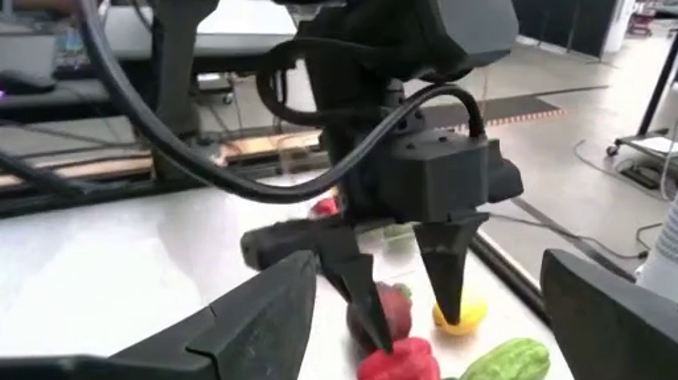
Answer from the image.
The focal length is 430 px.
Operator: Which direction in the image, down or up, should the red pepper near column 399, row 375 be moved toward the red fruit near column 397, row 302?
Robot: Up.
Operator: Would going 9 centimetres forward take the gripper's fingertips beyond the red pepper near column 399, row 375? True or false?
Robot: False.
